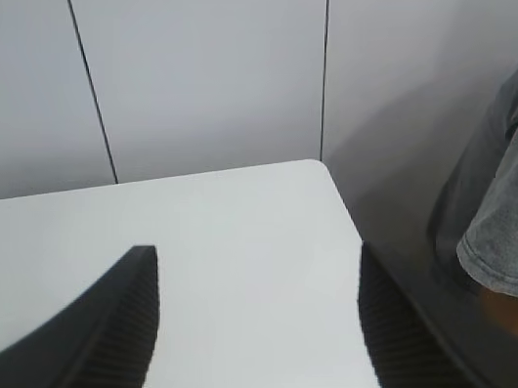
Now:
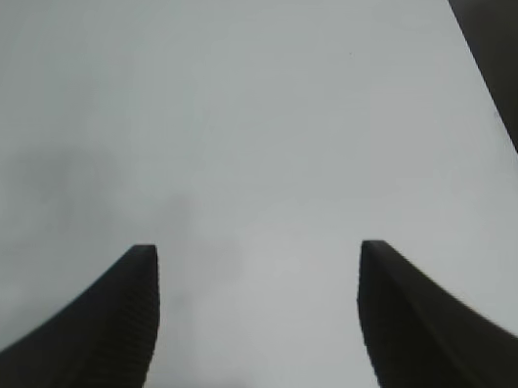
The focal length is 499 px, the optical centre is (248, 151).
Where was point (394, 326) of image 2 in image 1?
on the gripper
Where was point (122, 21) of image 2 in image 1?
[102, 238]
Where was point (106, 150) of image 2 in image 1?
hidden
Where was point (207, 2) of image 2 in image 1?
[167, 216]
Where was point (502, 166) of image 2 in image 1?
hidden
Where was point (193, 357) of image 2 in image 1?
out of view
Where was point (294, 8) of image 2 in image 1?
[233, 216]
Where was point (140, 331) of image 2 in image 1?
on the gripper
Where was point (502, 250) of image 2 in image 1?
out of view
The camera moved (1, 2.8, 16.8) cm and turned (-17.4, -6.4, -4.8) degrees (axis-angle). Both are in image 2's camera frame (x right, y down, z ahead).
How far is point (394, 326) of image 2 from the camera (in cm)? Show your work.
Same point in image 1: it moves with the camera, so can't triangulate
Depth by eye ≈ 9.7 cm
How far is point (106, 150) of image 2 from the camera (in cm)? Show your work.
Same point in image 1: hidden, so can't triangulate
Depth by eye ≈ 40.5 cm
